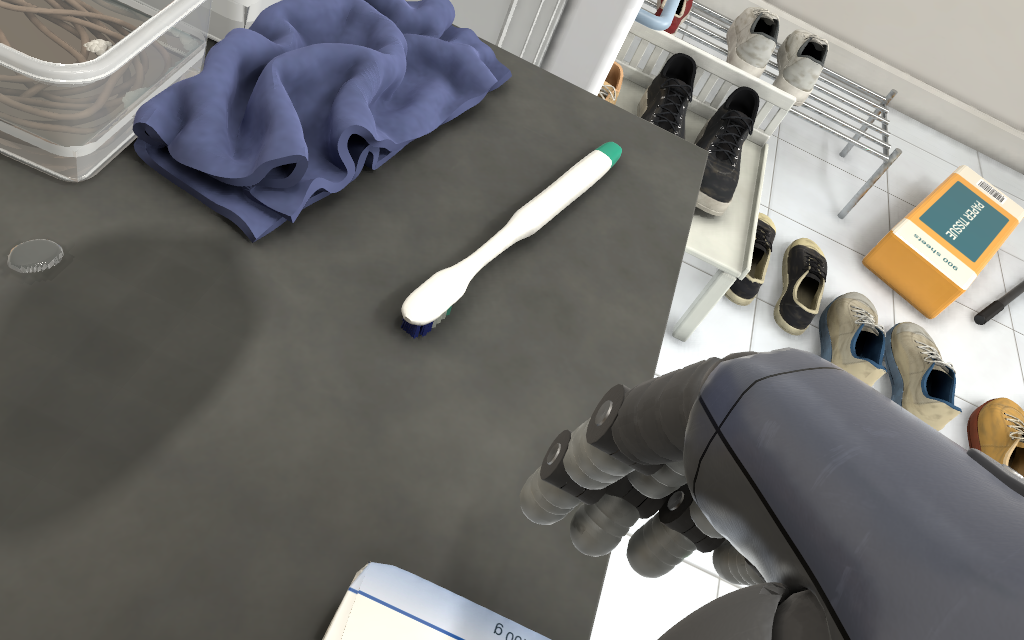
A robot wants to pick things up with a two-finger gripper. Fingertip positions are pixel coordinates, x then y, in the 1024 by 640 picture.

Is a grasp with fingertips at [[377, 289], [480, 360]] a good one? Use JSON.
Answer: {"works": false, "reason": "off_balance"}

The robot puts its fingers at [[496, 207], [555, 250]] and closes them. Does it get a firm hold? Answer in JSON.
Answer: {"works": true}

